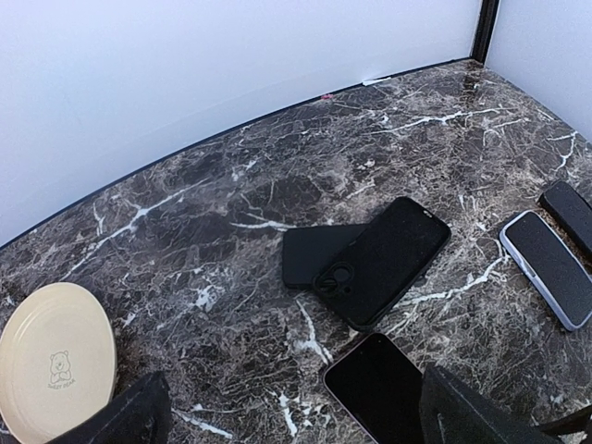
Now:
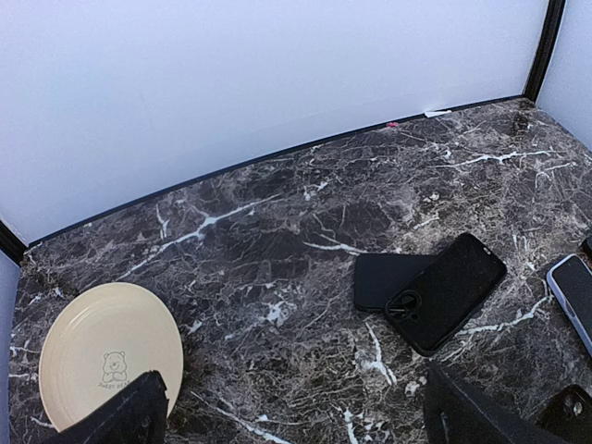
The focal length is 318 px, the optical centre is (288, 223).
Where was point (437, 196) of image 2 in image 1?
[372, 163]
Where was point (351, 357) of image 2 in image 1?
[282, 338]
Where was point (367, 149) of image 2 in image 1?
[298, 123]
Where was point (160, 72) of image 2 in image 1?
[81, 71]
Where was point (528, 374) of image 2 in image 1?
[486, 342]
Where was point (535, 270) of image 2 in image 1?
[486, 230]
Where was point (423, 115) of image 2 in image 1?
[360, 84]
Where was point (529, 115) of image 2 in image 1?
[476, 75]
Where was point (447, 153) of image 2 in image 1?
[384, 118]
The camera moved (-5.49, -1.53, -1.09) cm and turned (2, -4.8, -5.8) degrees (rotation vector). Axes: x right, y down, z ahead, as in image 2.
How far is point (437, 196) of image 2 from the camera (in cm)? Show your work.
In image 1: (372, 163)
Lens distortion: too large to triangulate
Depth: about 40.6 cm
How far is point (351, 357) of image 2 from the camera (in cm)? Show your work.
In image 1: (282, 338)
Lens distortion: too large to triangulate
Depth: about 28.9 cm
